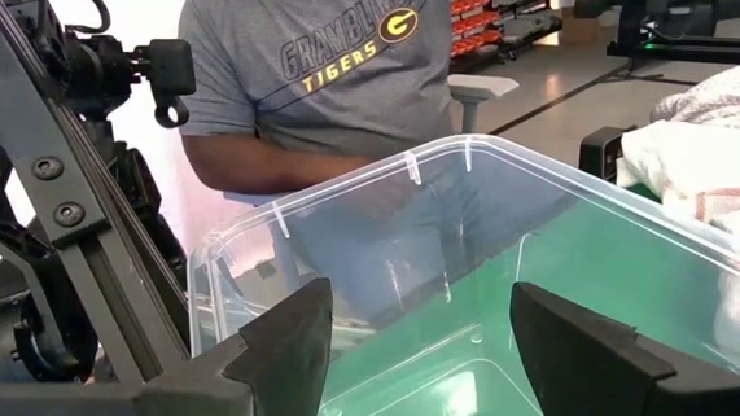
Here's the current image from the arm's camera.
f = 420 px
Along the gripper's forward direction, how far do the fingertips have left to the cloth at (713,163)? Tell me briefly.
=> 22.8 centimeters forward.
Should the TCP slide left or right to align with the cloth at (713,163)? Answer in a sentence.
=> For the cloth at (713,163), it's right.
